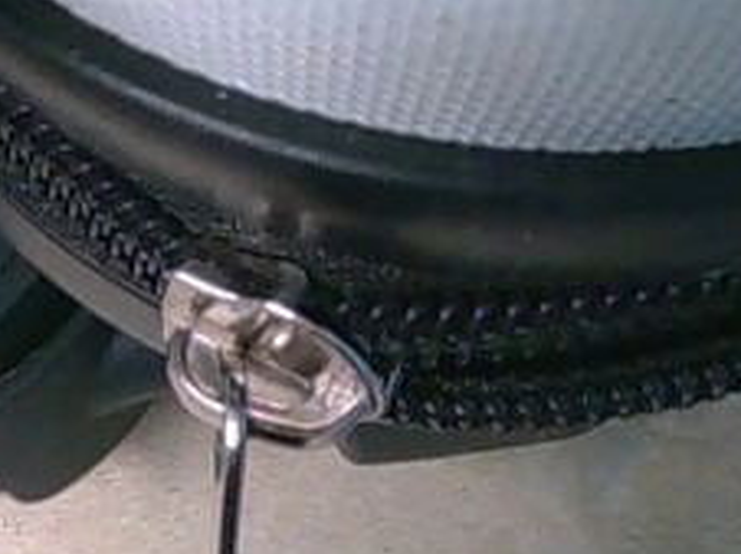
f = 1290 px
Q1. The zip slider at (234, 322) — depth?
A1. 9.1 cm

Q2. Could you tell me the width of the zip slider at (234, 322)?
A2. 1.4 cm

